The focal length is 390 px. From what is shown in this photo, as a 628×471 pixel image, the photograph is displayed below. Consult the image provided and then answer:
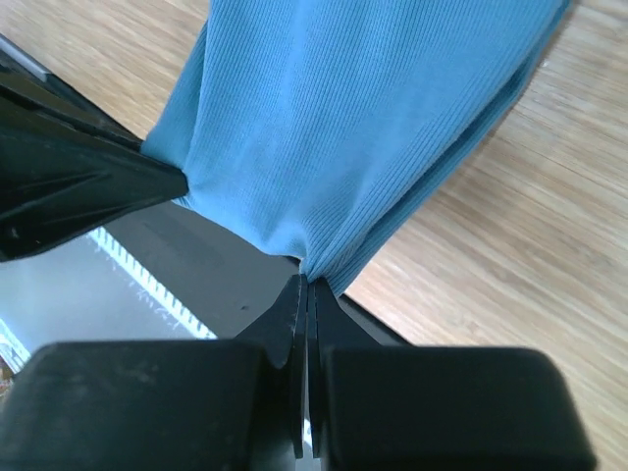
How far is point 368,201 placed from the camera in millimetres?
138

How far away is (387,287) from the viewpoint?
0.700ft

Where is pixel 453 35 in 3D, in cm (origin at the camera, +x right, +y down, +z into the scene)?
(5.4, -7.7, 14.8)

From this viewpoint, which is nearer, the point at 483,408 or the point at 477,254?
the point at 483,408

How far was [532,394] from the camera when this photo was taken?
31 millimetres

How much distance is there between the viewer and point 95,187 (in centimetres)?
16.6

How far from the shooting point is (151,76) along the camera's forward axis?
26.9 centimetres

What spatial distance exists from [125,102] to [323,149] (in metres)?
0.207

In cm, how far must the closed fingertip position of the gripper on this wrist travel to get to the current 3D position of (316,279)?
1.8

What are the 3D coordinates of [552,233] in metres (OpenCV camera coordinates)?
(0.100, -0.001, 0.160)

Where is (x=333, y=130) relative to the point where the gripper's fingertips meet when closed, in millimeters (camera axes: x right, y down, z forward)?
(10, -63, 16)

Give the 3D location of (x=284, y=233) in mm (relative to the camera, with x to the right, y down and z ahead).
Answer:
(-13, -1, 160)

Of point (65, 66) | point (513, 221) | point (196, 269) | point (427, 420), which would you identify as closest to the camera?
point (427, 420)

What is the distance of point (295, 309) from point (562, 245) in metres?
0.125

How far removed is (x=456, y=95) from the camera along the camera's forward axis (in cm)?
14.1

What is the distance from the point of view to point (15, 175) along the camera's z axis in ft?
0.478

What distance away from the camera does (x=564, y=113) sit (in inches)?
5.75

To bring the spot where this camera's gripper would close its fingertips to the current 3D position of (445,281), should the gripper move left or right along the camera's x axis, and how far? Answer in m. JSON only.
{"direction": "right", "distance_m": 0.069}

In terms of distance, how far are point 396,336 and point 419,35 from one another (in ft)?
0.502

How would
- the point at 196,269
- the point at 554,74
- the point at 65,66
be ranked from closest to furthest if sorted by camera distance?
the point at 554,74
the point at 196,269
the point at 65,66

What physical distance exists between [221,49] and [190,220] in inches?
5.69

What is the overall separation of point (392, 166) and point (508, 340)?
0.110 m

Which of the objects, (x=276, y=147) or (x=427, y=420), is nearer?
(x=427, y=420)

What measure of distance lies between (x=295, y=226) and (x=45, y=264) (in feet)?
1.452

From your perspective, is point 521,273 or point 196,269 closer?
point 521,273

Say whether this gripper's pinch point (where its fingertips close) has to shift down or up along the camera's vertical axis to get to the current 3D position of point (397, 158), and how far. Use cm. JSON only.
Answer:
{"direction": "up", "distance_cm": 4.6}

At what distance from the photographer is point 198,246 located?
28.9 centimetres
